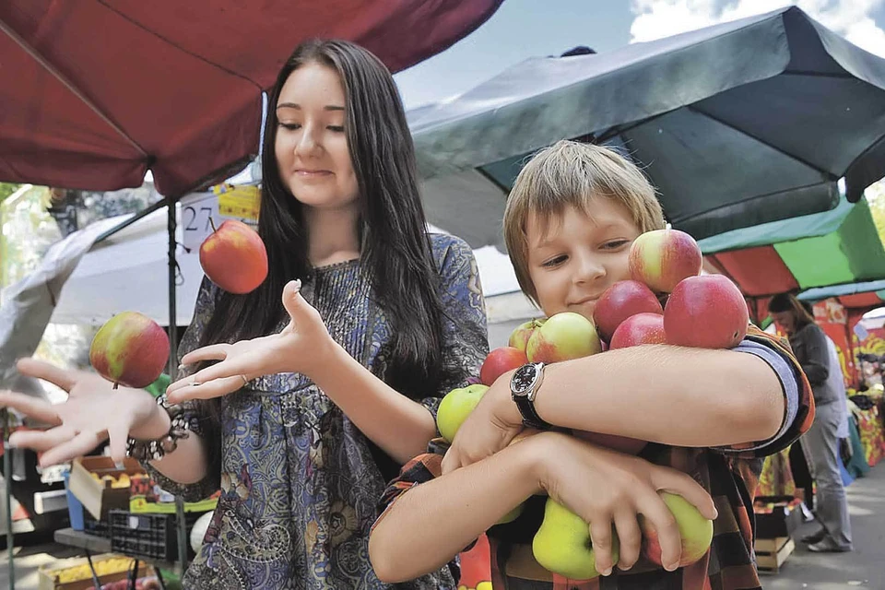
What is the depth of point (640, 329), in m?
0.792
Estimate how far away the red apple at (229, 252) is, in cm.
127.9
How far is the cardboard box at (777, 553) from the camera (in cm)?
504.3
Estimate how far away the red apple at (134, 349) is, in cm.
112.6
